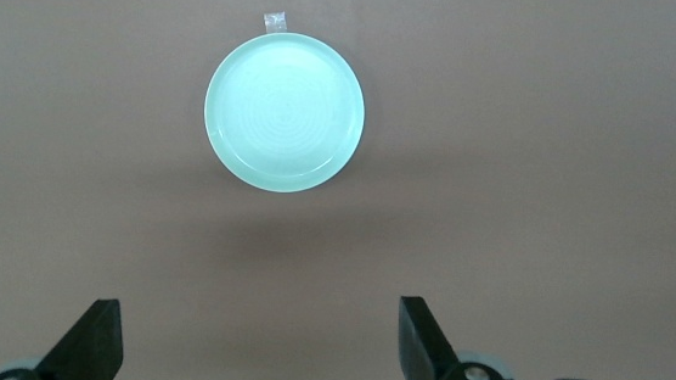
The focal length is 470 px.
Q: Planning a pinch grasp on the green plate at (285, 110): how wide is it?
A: 18.5 centimeters.
